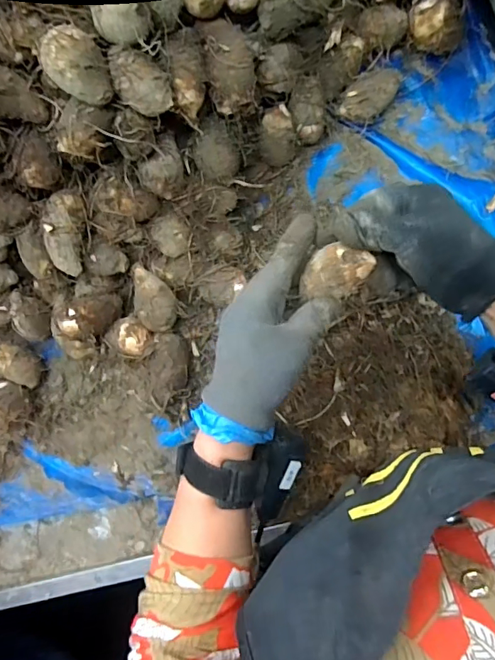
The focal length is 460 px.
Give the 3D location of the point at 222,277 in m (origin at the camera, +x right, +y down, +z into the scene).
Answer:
(-0.025, -0.052, 0.461)

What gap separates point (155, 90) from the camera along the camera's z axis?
0.36 m

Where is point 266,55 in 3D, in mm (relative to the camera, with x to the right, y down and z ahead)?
(17, -258, 435)

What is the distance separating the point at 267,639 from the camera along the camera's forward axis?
233mm

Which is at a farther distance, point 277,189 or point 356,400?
point 277,189

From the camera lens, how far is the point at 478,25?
467mm

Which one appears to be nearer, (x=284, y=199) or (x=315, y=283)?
(x=315, y=283)

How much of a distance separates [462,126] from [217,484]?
0.42 m

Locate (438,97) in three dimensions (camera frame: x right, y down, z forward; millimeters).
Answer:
(198, -240, 479)

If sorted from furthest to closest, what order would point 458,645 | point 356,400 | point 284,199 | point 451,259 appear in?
point 284,199, point 356,400, point 451,259, point 458,645

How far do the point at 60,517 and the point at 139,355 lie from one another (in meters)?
0.22

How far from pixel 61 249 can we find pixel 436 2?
0.42m

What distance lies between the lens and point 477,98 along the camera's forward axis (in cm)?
46.8

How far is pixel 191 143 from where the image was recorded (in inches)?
17.28

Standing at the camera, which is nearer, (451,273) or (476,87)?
(451,273)

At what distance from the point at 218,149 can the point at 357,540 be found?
0.35m

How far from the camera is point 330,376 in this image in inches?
17.59

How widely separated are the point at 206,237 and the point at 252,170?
9.2cm

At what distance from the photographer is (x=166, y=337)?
473 mm

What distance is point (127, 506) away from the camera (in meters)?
0.52

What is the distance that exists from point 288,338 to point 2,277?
34.3 cm

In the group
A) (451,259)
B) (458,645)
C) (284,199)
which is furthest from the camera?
(284,199)

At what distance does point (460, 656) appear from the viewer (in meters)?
0.19
